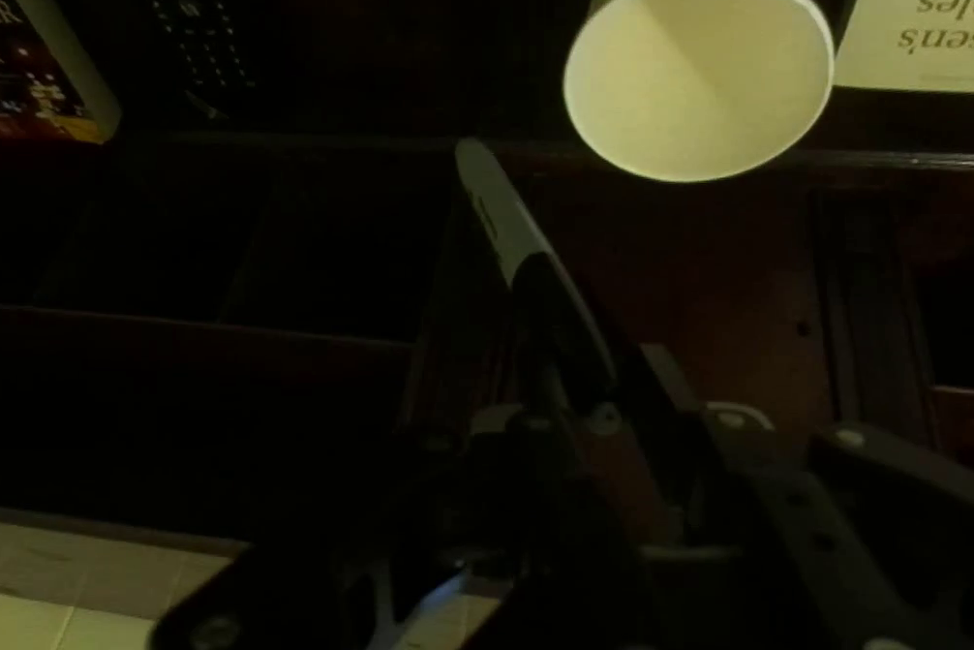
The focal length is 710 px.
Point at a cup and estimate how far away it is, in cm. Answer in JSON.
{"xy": [696, 86], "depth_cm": 27.8}
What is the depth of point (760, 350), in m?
0.35
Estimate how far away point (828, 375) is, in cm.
33.4
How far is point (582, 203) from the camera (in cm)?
42.0
